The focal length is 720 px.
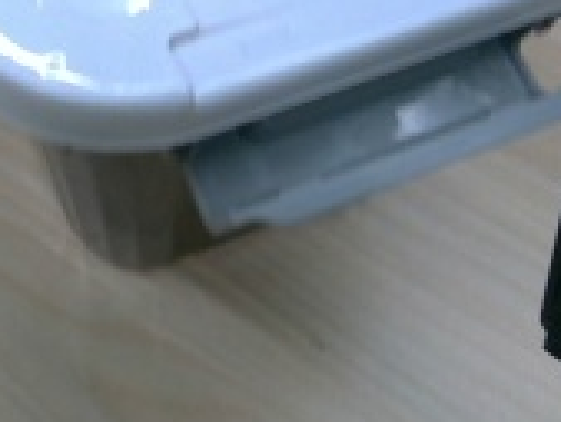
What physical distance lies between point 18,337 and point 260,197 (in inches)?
5.06

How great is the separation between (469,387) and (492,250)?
0.172 ft

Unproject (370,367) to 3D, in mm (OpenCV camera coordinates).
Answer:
(28, 51, 253)

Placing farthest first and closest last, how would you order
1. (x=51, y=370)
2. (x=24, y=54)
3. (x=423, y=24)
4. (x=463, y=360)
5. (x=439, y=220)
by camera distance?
(x=439, y=220) > (x=463, y=360) > (x=51, y=370) > (x=423, y=24) > (x=24, y=54)

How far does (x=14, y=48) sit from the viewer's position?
12.5 cm

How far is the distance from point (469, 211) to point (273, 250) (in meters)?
0.076

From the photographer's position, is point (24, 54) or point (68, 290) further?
point (68, 290)

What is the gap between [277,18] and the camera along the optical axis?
0.140 meters

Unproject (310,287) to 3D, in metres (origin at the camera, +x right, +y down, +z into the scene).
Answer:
(0.009, 0.026, 0.262)

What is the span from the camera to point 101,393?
0.231 metres

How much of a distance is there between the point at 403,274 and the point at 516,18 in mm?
130

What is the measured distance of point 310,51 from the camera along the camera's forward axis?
13.7cm

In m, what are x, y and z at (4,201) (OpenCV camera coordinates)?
(-0.102, -0.003, 0.255)

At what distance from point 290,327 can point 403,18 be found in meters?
0.136

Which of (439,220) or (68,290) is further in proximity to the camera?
(439,220)

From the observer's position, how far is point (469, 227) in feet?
0.935

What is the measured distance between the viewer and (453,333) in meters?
0.264

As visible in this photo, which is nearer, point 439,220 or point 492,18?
point 492,18

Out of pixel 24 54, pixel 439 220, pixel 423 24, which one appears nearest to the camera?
pixel 24 54

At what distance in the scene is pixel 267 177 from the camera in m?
0.149

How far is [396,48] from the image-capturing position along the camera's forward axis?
0.144 metres

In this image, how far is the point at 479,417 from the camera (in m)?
0.252

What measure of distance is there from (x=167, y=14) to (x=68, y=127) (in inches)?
1.16
